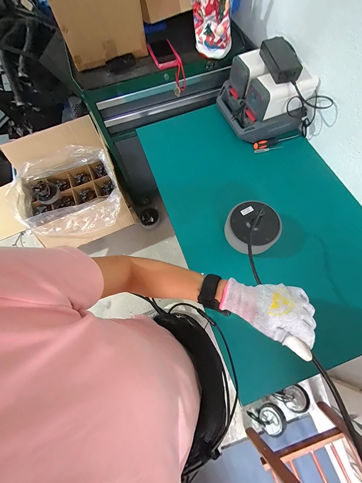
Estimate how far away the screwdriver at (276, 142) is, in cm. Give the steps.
Edges: (253, 147), (300, 136)
Actual size across the view ≈ 18.2 cm
Size in pixels = √((300 − 253)² + (147 − 136)²) = 48 px
Focal length ≈ 200 px
Depth = focal length × actual size / size in pixels = 200 × 18.2 / 48 = 75.8 cm
